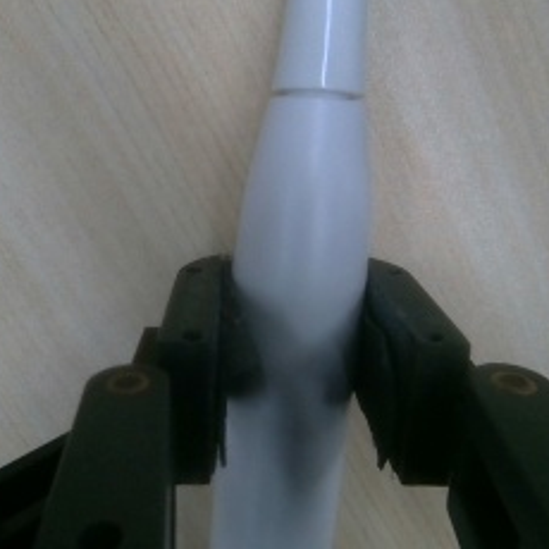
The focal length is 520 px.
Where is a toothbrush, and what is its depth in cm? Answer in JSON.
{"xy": [306, 208], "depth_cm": 7.8}
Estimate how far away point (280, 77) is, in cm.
7.7
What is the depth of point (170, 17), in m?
0.097
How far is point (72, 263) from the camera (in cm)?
10.9
